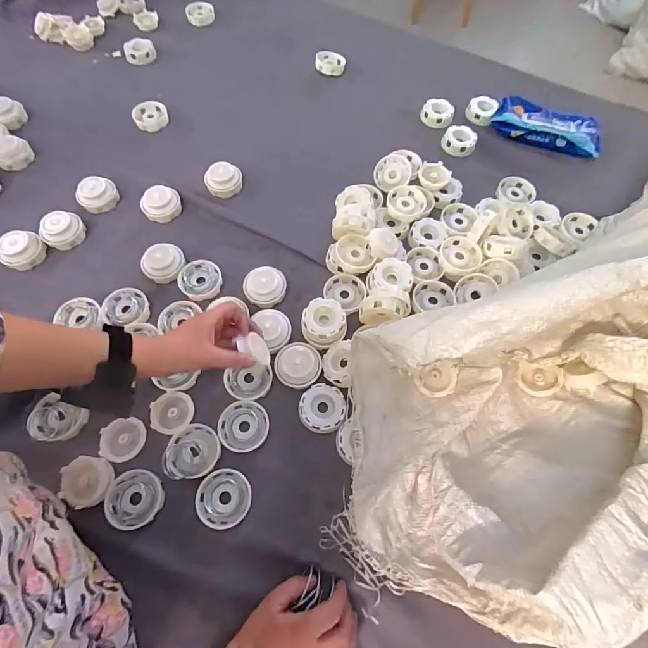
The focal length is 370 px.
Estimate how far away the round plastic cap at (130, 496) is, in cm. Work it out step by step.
Endpoints: (133, 469), (133, 530)
True size ≈ 7.1 cm
Size in the image = 530 - 469 = 61 px
Depth = focal length · true size / size in the image = 370 · 7.1 / 61 = 43.1 cm
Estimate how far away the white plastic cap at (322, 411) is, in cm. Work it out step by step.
Endpoints: (322, 383), (322, 434)
True size ≈ 6.6 cm
Size in the image = 434 - 383 = 51 px
Depth = focal length · true size / size in the image = 370 · 6.6 / 51 = 47.9 cm
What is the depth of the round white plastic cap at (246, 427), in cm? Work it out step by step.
Endpoints: (216, 427), (269, 427)
True size ≈ 6.7 cm
Size in the image = 269 - 216 = 53 px
Depth = focal length · true size / size in the image = 370 · 6.7 / 53 = 46.8 cm
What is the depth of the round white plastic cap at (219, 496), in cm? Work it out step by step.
Endpoints: (223, 468), (223, 530)
True size ≈ 7.2 cm
Size in the image = 530 - 468 = 62 px
Depth = focal length · true size / size in the image = 370 · 7.2 / 62 = 43.0 cm
